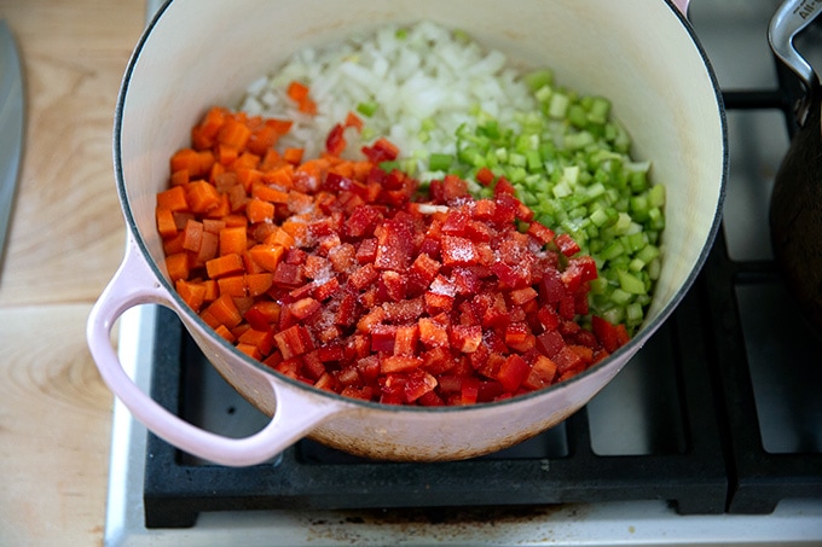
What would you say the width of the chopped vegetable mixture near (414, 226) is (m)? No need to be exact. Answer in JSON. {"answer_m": 0.25}
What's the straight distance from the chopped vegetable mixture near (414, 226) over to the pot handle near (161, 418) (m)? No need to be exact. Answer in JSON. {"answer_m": 0.19}
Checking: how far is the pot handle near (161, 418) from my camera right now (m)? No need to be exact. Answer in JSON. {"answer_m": 0.55}
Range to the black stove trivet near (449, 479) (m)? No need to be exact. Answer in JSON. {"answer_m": 0.66}
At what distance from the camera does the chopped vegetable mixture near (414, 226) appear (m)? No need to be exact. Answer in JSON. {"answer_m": 0.69}
